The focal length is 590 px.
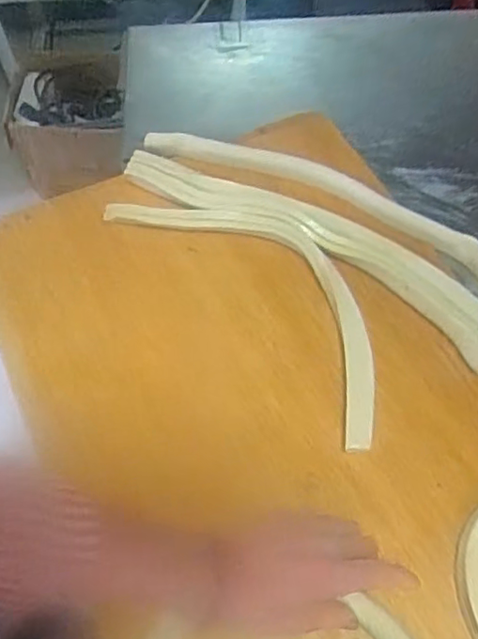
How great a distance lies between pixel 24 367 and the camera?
0.530 meters

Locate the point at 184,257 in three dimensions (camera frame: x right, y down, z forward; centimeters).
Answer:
(-5.4, -6.1, 58.7)

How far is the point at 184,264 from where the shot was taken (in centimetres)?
58.5

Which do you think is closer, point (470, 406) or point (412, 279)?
point (470, 406)

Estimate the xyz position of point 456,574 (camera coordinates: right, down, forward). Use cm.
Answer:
(16.6, 19.4, 44.0)

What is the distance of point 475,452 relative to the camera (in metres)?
0.485

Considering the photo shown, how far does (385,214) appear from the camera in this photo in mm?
593

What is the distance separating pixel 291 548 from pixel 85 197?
1.328 feet

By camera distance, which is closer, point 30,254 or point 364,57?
point 30,254

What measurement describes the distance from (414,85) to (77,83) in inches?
40.76

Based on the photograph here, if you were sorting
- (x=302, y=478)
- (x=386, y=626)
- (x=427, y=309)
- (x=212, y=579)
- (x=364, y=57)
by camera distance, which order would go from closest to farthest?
(x=212, y=579), (x=386, y=626), (x=302, y=478), (x=427, y=309), (x=364, y=57)

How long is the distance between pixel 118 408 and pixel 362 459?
21.6cm

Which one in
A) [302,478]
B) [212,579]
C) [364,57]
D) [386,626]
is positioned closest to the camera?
[212,579]

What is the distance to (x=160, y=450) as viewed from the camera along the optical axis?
504 millimetres

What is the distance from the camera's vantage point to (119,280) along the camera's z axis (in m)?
0.576

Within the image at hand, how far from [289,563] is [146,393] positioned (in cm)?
21.1

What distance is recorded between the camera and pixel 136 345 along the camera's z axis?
21.49 inches

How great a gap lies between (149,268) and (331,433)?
24.0 centimetres

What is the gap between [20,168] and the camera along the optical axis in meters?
1.627

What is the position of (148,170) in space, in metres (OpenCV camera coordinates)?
(-0.094, -0.155, 0.617)

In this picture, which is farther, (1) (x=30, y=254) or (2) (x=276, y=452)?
(1) (x=30, y=254)

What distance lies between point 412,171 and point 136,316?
0.341 m

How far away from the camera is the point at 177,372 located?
535 mm
